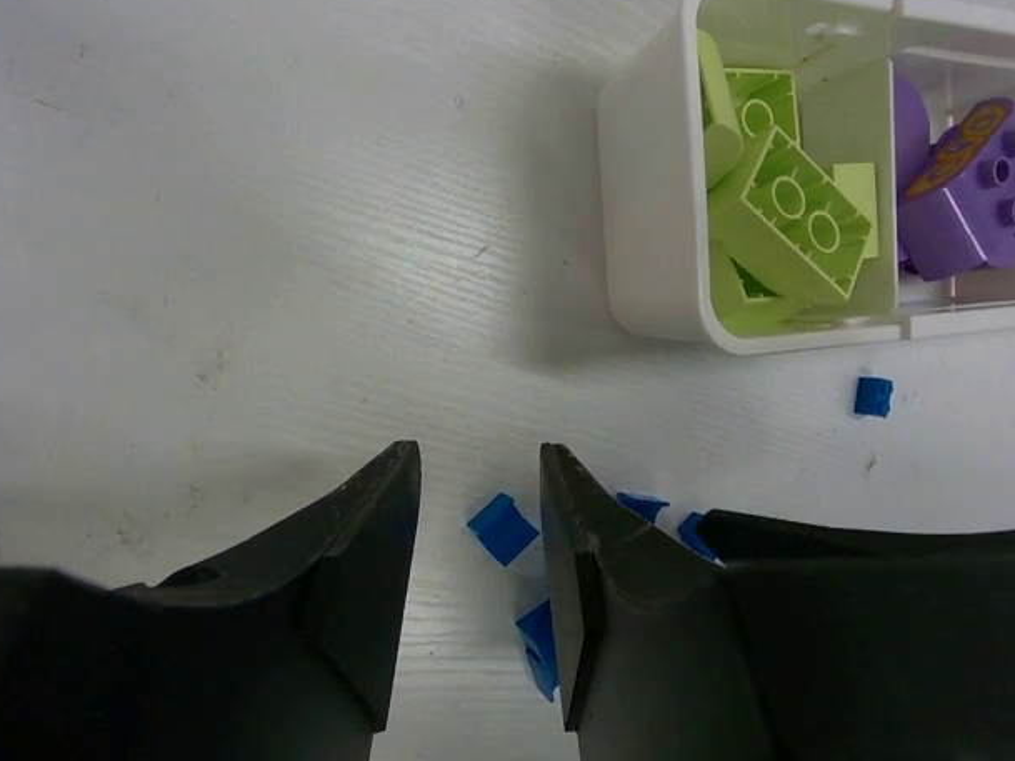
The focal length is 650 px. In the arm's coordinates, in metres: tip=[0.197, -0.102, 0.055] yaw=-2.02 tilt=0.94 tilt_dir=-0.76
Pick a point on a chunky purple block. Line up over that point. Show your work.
Chunky purple block: at (967, 207)
Going straight down, the gripper lands at: (426, 435)
Error right in the picture ~ 0.164 m
Error up in the picture ~ 0.072 m
Picture right, in the arm's axes = (cos(yaw), sin(yaw)) = (cos(-2.02), sin(-2.02)) = (-0.434, -0.901)
Picture up, in the arm's axes = (-sin(yaw), cos(yaw)) = (0.901, -0.434)
Move = error right * picture right + error up * picture up = 0.164 * (-0.434, -0.901) + 0.072 * (0.901, -0.434) = (-0.006, -0.179) m
Target = tip + move = (0.197, -0.102) + (-0.006, -0.179) = (0.191, -0.281) m
Length of the move = sqrt((-0.006)**2 + (-0.179)**2) = 0.179 m
Lined up already (within 0.02 m)? 0.179 >= 0.02, so no
